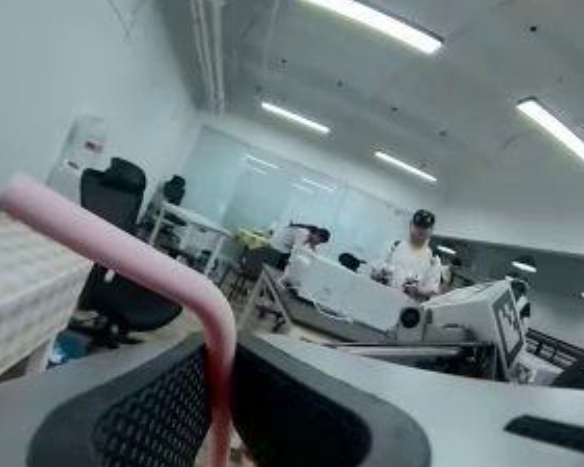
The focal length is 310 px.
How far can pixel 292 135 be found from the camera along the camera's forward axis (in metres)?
5.010

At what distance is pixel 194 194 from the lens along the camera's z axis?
485.8cm

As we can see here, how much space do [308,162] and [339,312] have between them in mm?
3681

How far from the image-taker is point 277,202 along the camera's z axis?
507.5 centimetres

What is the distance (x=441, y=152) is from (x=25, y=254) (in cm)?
608.3

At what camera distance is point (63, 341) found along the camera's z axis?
1.087 metres

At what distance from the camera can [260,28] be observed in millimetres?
3878

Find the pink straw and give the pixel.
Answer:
(213,424)

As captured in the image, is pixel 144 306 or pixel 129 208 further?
pixel 129 208

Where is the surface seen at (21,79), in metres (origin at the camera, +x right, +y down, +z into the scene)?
(-1.481, -0.824, 1.189)

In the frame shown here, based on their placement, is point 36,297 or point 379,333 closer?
point 36,297

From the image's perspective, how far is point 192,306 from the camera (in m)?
0.087

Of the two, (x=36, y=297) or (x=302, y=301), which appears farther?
(x=302, y=301)

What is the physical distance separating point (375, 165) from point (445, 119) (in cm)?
135.6

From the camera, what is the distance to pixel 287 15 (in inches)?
132.26

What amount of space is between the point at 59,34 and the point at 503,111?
4.979 meters

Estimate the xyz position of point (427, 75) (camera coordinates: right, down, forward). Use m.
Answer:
(1.834, -1.962, 3.733)

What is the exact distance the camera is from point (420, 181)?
18.112 feet
